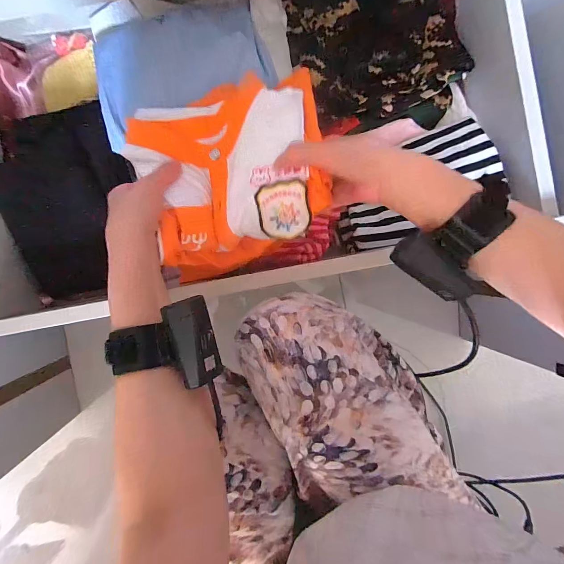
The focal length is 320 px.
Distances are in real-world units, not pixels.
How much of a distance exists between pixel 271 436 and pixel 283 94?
0.355 m

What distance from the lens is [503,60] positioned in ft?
1.323

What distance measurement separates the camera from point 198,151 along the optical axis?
0.354 metres

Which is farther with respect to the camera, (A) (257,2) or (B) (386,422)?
(A) (257,2)

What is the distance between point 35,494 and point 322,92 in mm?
1489

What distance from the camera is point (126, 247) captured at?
0.911 ft

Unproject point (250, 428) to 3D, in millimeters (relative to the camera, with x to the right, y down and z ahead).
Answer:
(-35, 151, 344)

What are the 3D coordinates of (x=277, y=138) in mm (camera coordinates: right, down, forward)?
(-7, -147, 322)

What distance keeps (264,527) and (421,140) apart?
0.501m

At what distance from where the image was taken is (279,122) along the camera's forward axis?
0.319m

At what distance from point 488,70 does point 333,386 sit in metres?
0.451

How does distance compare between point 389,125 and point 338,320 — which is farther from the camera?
point 389,125

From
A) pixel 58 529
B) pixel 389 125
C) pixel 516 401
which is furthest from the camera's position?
pixel 58 529

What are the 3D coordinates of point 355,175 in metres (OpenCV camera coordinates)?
(0.068, -0.100, 0.304)

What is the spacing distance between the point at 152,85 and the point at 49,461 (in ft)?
4.407

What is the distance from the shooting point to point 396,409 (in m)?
0.338

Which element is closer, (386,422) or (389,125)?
(386,422)

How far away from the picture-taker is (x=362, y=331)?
35.2cm

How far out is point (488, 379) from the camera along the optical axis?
633 millimetres

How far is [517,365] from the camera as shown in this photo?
60.0 cm

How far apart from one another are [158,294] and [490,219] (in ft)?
0.946

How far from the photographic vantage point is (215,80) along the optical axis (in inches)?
16.11

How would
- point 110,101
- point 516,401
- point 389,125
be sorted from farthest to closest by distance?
point 516,401
point 389,125
point 110,101
